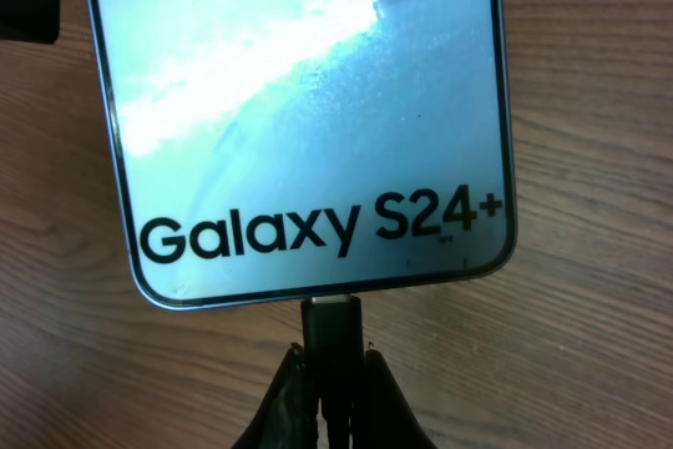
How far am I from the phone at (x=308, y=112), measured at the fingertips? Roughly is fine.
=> I estimate 6 centimeters.
